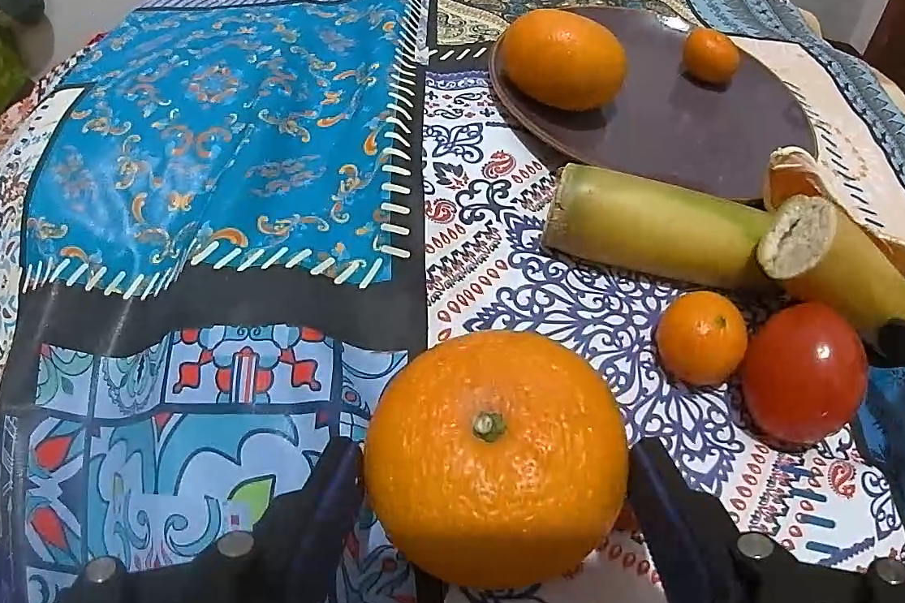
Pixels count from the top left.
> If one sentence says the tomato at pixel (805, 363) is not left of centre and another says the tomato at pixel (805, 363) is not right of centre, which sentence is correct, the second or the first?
the first
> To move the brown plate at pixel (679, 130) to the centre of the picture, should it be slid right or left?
left
